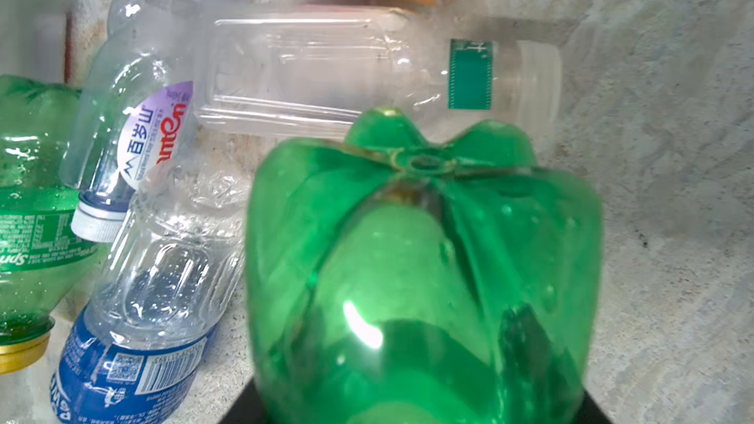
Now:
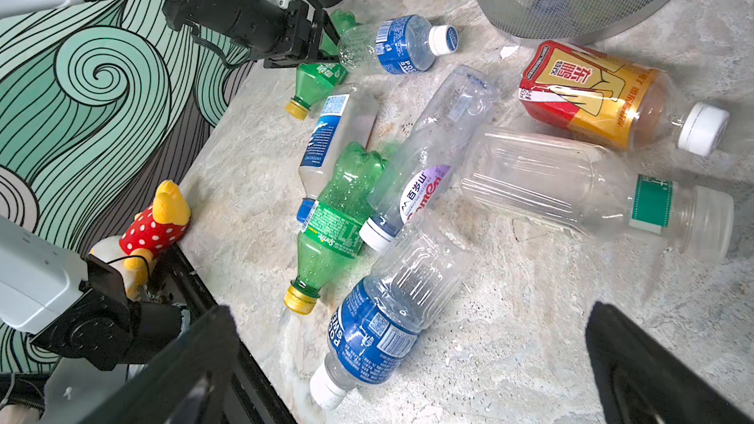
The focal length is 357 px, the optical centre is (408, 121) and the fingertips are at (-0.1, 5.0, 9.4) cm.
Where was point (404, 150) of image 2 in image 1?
[97, 74]
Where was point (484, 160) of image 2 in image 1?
[225, 69]
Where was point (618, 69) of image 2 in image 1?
out of view
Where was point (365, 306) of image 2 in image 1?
[91, 354]
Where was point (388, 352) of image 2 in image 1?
[160, 387]
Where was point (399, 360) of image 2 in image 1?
[190, 376]
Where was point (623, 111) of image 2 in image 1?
out of view
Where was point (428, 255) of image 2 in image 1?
[175, 242]
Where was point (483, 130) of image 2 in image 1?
[218, 14]
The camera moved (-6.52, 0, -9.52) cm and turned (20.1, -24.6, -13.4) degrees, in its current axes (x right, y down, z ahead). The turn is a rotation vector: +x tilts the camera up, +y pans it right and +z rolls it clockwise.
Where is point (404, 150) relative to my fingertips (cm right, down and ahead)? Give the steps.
Match in image 1: (97, 74)
Lens distortion: small
Without the rotation = (97, 74) rotated by (-20.1, 24.6, 13.4) degrees = (305, 158)
Shift in x = 305 - 404 = -99 px
Pixels from centre = 305 - 408 = -103 px
Depth = (focal length * move right - pixels from centre * move ahead) / shift = (357 * (-6.52) - (-103) * (-9.52)) / (-99) = (-2327.64 - 980.56) / (-99) = -3308.2 / (-99) = 33.4 cm
Right of the camera: about -0.4 cm
Down from the camera: about 2.5 cm
Offset = (right, down, depth) - fingertips = (-0.4, 2.5, 33.4) - (-0.1, 5.0, 9.4) = (-0.3, -2.5, 24.0) cm
Between the fingers? no
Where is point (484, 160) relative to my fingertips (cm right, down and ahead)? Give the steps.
Match in image 1: (225, 69)
Lens distortion: small
Without the rotation = (225, 69) rotated by (-20.1, 24.6, 13.4) degrees = (393, 175)
Shift in x = 393 - 484 = -91 px
Pixels from centre = 393 - 408 = -15 px
Depth = (focal length * move right - pixels from centre * move ahead) / shift = (357 * (-6.52) - (-15) * (-9.52)) / (-91) = (-2327.64 - 142.8) / (-91) = -2470.44 / (-91) = 27.1 cm
Right of the camera: about 5.7 cm
Down from the camera: about 2.8 cm
Offset = (right, down, depth) - fingertips = (5.7, 2.8, 27.1) - (-0.1, 5.0, 9.4) = (5.8, -2.2, 17.7) cm
Between the fingers? no
